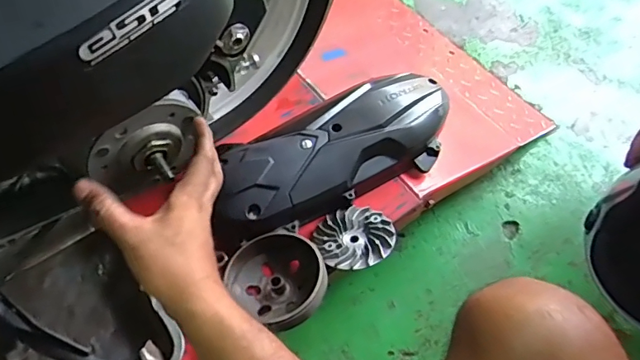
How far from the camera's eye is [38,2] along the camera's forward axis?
9.29 inches

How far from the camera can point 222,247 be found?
68.4cm

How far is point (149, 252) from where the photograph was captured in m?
0.37

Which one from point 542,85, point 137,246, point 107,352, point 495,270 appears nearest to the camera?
point 137,246

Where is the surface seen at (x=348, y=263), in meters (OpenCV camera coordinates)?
(0.038, 0.111, 0.647)

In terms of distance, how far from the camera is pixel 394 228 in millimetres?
675

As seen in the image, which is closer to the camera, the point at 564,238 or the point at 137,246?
the point at 137,246

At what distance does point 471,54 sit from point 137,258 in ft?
3.13

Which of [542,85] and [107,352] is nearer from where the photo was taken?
[107,352]

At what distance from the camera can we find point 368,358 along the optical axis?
2.521ft

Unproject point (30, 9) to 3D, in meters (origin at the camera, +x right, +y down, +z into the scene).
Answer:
(-0.140, -0.083, 0.234)

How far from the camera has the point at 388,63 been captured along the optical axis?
0.98m

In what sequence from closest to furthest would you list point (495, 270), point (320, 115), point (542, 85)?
point (320, 115) → point (495, 270) → point (542, 85)

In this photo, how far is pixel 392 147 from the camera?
2.363ft

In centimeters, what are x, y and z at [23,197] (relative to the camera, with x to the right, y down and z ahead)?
(-30.2, 1.8, 49.9)

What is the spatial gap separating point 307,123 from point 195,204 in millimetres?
331

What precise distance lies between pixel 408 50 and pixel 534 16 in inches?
14.77

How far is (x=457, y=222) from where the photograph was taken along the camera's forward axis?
34.94 inches

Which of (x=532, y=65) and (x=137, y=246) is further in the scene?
(x=532, y=65)

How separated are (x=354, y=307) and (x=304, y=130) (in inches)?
12.29

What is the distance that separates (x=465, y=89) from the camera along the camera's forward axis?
0.98m

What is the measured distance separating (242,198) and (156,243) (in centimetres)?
28.5

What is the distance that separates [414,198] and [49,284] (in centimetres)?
52.7
